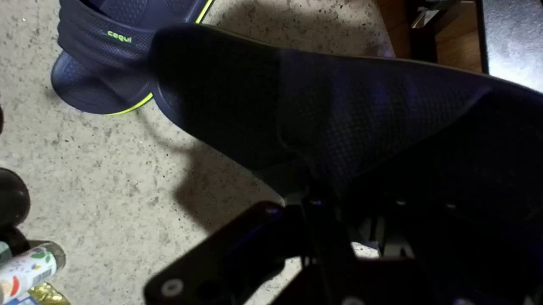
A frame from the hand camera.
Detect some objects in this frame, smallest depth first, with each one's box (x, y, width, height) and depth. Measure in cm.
- dark blue slide sandal: [51, 0, 162, 114]; 30.4 cm
- black round object: [0, 168, 30, 59]; 42.0 cm

